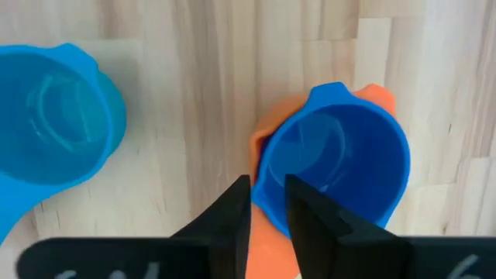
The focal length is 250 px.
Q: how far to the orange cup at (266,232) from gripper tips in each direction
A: For the tool tip to get to the orange cup at (266,232), move it 0.000 m left, 0.026 m down and 0.000 m forward.
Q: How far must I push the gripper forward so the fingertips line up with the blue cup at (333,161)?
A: Only counting the approach direction, the blue cup at (333,161) is forward of the fingertip plane by 0.036 m.
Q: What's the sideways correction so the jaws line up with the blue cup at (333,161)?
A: I need to move sideways to line up with the blue cup at (333,161), and the move is 0.040 m right.
